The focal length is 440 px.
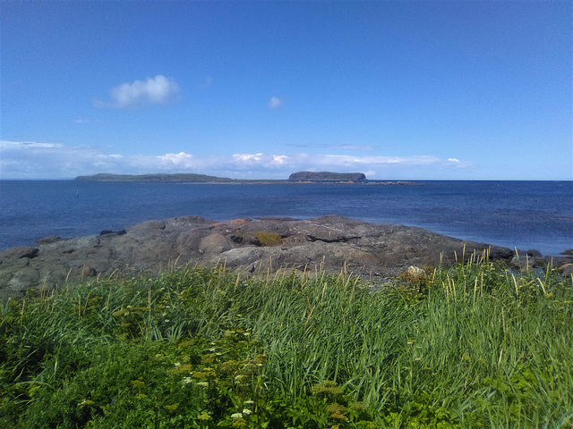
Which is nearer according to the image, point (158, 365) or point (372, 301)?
point (158, 365)

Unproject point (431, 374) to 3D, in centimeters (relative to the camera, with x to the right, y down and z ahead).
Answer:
(151, 167, 456)

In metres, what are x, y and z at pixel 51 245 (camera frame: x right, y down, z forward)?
(-10.32, 1.36, 19.23)

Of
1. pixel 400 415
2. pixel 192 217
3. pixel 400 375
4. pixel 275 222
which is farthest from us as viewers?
pixel 192 217

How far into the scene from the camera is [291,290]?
7.40 meters

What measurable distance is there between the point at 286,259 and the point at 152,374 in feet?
38.7

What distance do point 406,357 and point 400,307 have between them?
81.9 inches

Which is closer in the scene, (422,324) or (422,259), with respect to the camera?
(422,324)

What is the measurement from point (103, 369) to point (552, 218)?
41305mm

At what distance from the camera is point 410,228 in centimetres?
2422

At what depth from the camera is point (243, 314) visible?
6.68 m

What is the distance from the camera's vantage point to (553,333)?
5.25 metres

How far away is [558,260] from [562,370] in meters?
17.3

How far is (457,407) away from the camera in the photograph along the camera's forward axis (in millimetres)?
3963

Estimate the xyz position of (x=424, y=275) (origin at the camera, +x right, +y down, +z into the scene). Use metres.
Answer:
(2.70, 1.20, 8.55)

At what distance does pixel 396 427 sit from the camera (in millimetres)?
3443

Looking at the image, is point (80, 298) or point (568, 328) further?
point (80, 298)

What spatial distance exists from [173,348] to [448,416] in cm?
283

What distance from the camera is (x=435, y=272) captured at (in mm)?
8680

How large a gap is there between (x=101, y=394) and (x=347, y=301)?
4047mm

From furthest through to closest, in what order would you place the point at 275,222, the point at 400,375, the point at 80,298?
the point at 275,222 → the point at 80,298 → the point at 400,375

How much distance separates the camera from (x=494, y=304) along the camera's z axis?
6.28m

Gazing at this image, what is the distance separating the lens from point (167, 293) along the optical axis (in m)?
6.84
